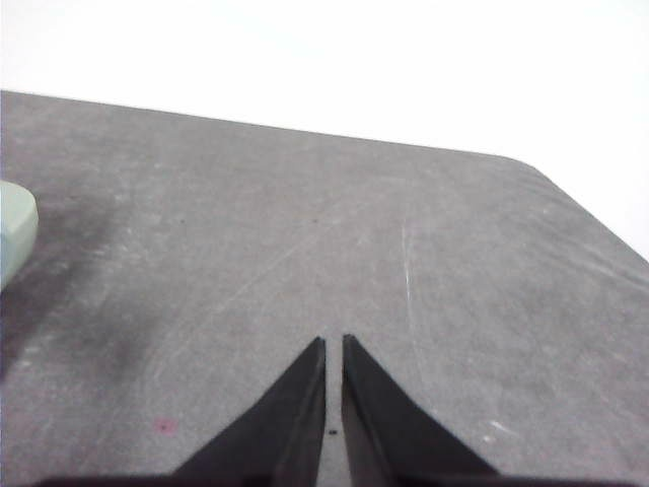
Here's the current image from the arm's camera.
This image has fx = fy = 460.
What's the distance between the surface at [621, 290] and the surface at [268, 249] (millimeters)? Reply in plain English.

In the real scene, the surface at [621, 290] and the surface at [268, 249] are separated by 347 millimeters, point to point.

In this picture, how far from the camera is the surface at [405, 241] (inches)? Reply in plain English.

The surface at [405, 241] appears at a camera distance of 18 inches.

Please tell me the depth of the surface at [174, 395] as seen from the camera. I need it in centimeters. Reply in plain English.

The estimated depth of the surface at [174, 395] from the camera is 26 centimeters.

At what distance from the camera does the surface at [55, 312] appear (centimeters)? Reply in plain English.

The range from the camera to the surface at [55, 312] is 30 centimeters.

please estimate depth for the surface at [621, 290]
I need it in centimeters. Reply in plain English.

The camera sees the surface at [621, 290] at a depth of 45 centimeters.

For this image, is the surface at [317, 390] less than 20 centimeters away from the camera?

yep

